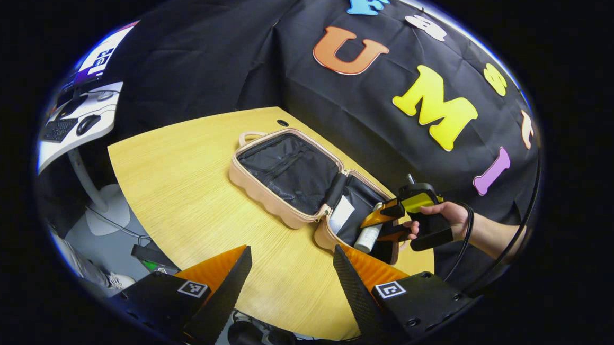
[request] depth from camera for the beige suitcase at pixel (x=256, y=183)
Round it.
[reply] Roughly 28 cm.
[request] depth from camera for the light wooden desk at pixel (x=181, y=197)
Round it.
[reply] Roughly 22 cm.
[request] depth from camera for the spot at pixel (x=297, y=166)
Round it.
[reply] Roughly 40 cm.
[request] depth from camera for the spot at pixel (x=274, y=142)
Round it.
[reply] Roughly 42 cm.
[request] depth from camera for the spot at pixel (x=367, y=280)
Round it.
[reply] Roughly 8 cm.
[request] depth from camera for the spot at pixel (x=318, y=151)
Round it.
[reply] Roughly 51 cm.
